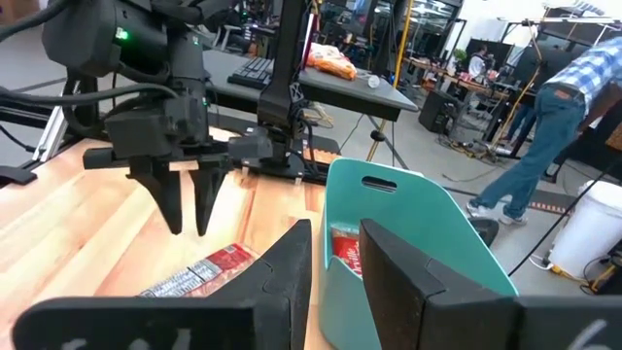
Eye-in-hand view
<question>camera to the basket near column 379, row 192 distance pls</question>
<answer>about 0.513 m</answer>
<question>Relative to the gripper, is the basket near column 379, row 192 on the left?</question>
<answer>no</answer>
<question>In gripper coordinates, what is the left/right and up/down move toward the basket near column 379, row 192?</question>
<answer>0.104 m right and 0.149 m down</answer>
